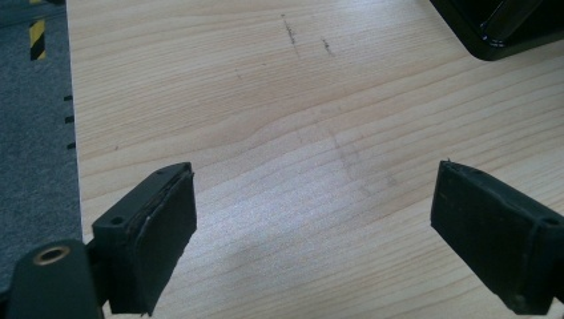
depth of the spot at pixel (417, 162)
Approx. 16.3 cm.
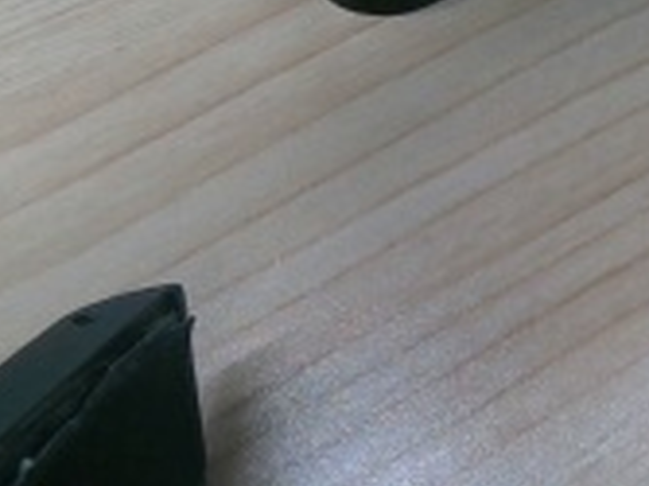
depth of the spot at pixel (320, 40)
Approx. 13.1 cm.
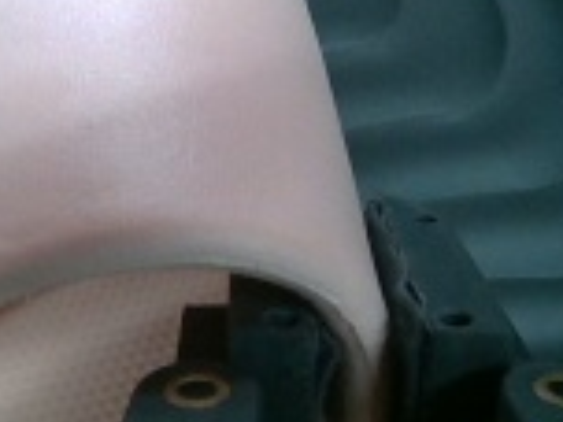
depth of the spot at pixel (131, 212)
Approx. 8.4 cm.
